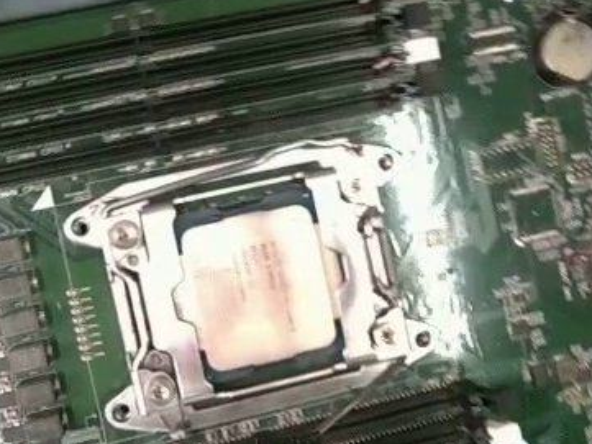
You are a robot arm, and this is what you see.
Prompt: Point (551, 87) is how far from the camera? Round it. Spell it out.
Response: twenty-one centimetres

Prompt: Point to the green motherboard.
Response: (568, 236)

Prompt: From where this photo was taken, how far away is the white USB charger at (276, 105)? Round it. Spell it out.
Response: white USB charger not found

